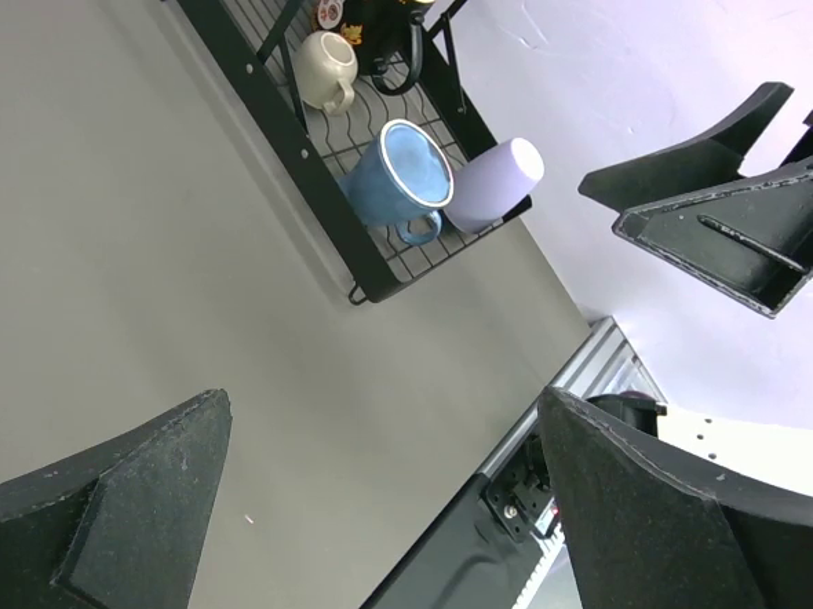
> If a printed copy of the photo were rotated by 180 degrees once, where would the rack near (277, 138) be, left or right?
right
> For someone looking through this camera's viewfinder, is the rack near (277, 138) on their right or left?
left
